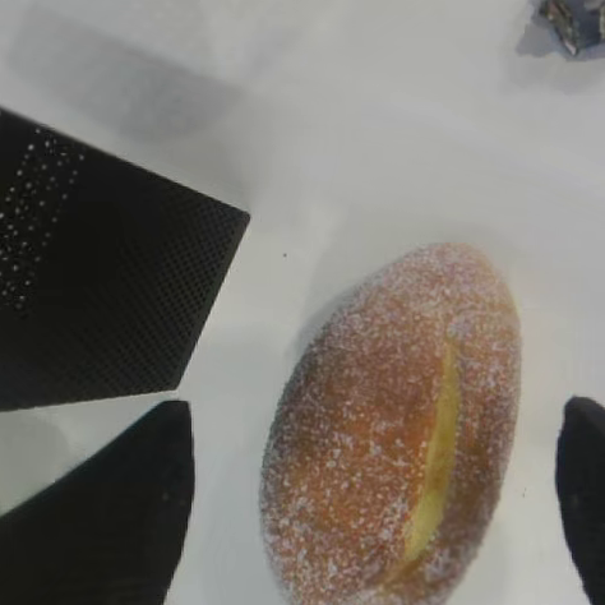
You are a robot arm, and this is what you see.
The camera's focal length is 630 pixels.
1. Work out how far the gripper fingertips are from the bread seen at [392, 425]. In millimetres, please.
About 27 millimetres from the bread seen at [392, 425].
